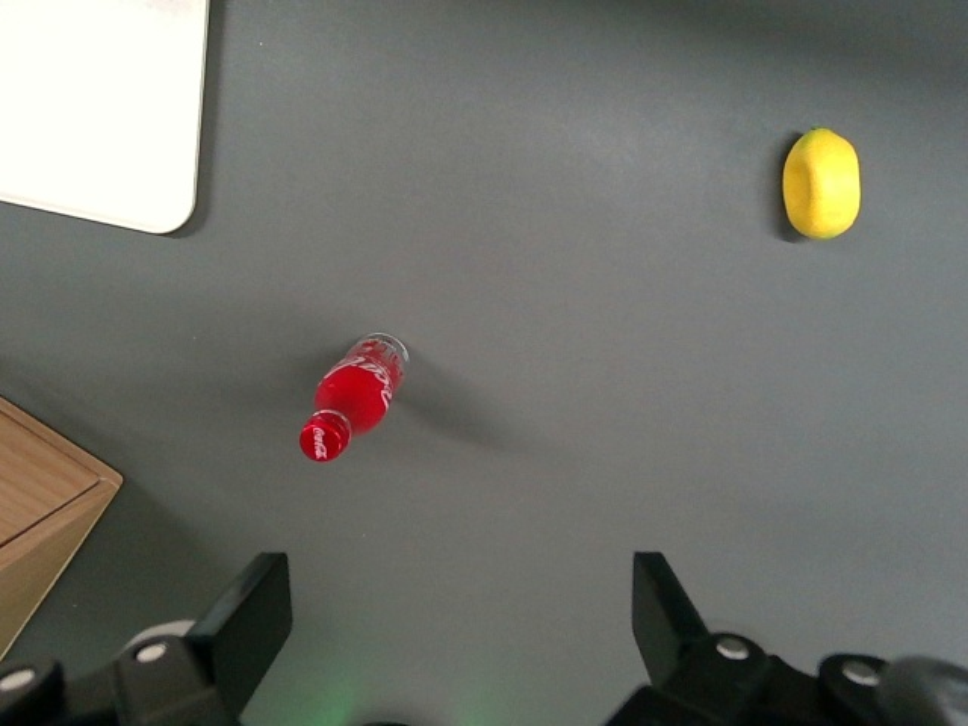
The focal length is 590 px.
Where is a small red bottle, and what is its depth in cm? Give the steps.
Location: (354, 394)
Edges: (327, 373), (378, 421)
Apparent span = √((378 − 327)² + (421 − 373)²) = 70 px
Actual span ≈ 5.0 cm
Depth = focal length × actual span / apparent span = 590 × 5.0 / 70 = 42.1 cm
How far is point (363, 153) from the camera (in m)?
0.491
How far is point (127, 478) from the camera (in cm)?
57.6
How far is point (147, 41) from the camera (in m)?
0.467
